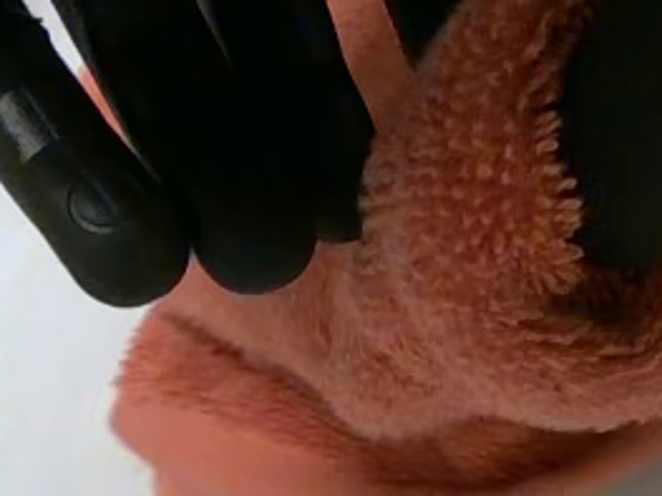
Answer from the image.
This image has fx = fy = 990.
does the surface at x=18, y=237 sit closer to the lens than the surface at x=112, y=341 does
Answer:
No.
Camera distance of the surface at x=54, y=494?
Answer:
Around 292mm.
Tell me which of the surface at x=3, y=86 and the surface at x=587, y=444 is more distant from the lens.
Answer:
That would be the surface at x=587, y=444.
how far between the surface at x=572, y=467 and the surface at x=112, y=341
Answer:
About 176mm.
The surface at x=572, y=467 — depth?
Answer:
It's roughly 181mm from the lens.
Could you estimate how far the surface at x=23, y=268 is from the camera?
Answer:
It's roughly 388mm from the lens.
